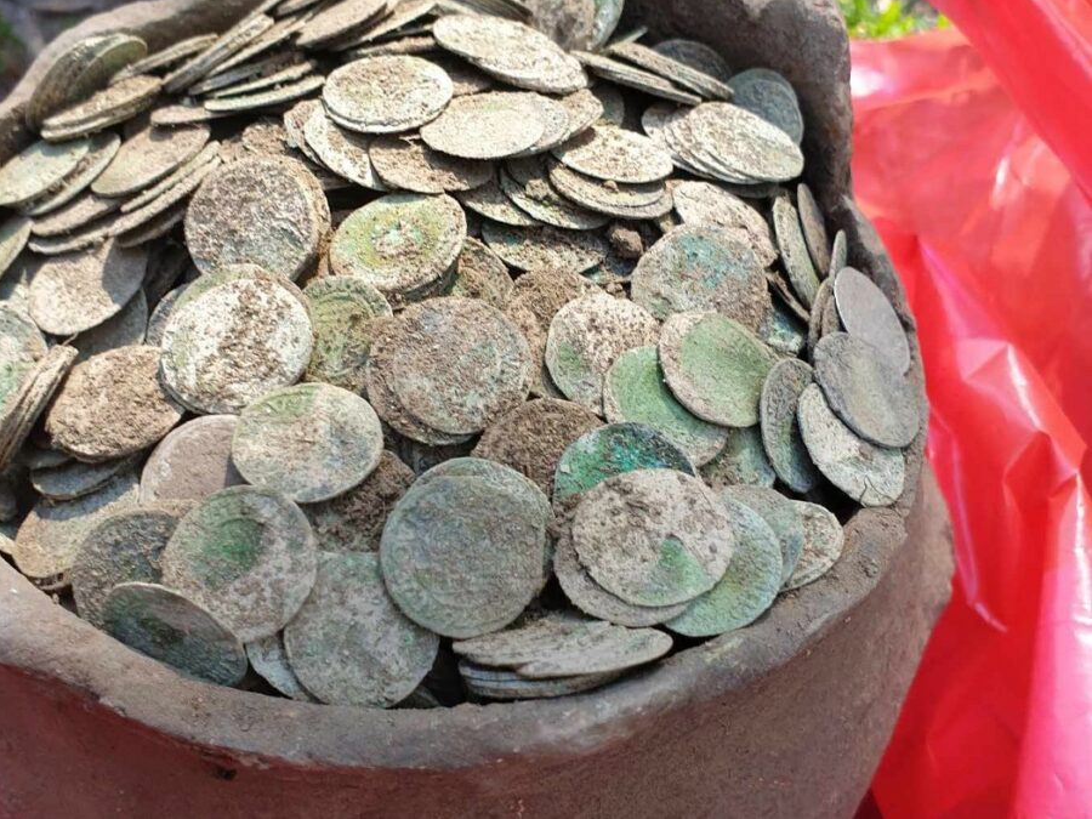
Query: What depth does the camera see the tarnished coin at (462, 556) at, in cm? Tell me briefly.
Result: In camera coordinates, the tarnished coin at (462, 556) has a depth of 23.1 cm.
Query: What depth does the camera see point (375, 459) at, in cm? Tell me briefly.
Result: In camera coordinates, point (375, 459) has a depth of 23.9 cm.
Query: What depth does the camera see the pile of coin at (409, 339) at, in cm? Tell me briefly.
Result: In camera coordinates, the pile of coin at (409, 339) has a depth of 24.7 cm.
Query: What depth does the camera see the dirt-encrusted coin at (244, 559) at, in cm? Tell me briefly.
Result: In camera coordinates, the dirt-encrusted coin at (244, 559) has a depth of 22.9 cm.
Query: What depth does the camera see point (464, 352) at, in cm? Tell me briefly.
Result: In camera coordinates, point (464, 352) has a depth of 24.7 cm.
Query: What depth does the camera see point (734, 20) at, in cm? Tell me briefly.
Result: In camera coordinates, point (734, 20) has a depth of 30.2 cm.
